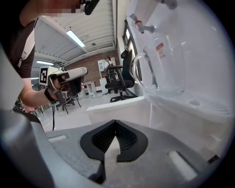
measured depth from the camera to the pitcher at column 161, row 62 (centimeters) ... 11.8
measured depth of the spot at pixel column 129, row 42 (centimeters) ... 160.9
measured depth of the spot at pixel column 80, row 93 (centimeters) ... 292.1
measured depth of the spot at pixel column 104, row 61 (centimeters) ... 298.1
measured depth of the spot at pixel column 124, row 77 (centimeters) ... 107.7
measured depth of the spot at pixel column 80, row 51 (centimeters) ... 256.7
